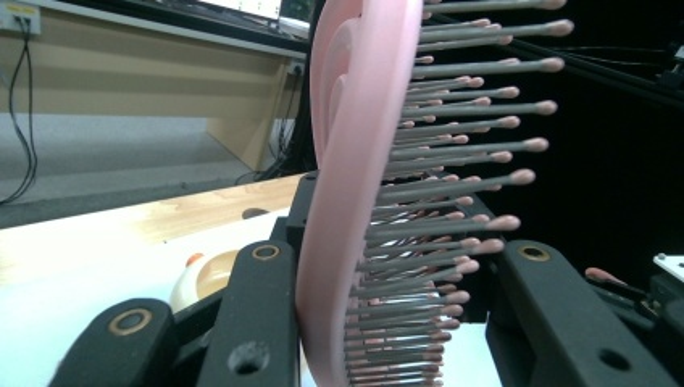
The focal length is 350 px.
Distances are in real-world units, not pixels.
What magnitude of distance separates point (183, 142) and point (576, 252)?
1.986 meters

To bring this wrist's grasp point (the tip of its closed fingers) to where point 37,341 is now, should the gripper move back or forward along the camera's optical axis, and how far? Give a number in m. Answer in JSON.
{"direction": "forward", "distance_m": 0.141}

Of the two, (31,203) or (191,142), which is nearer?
(31,203)

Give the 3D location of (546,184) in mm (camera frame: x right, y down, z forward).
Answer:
(653, -29, 1113)

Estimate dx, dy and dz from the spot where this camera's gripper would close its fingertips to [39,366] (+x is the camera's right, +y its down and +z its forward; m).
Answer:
(-0.218, 0.112, 0.127)

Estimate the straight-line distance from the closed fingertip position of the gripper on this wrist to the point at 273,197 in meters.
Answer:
0.471

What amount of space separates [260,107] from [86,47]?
81.8cm

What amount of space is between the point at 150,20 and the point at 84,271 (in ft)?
4.028

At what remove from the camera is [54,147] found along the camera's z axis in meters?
1.613

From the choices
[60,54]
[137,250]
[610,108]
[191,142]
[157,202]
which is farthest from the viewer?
[191,142]

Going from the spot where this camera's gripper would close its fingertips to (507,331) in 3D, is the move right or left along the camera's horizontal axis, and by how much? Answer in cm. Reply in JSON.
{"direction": "right", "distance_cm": 2.7}

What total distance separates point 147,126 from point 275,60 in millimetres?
922

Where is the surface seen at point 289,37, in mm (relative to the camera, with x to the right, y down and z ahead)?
(-251, -750, 1679)

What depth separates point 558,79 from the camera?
1.047m

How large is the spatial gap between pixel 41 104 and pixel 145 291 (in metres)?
1.272

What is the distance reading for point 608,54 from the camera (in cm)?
100.8

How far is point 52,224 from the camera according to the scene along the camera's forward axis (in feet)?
1.218

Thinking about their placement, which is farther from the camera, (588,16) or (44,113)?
(44,113)

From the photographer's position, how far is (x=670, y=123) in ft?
3.027

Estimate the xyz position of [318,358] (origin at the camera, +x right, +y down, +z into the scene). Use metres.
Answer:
(-0.004, 0.032, 0.067)

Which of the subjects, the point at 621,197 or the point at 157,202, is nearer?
the point at 157,202

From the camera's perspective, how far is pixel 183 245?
38.6 centimetres

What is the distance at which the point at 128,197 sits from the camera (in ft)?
4.824

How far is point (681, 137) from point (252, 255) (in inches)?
49.18

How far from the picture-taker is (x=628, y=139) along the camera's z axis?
98.0 cm

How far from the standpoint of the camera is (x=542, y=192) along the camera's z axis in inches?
44.18

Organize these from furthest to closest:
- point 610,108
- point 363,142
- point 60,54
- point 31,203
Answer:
point 31,203 → point 60,54 → point 610,108 → point 363,142
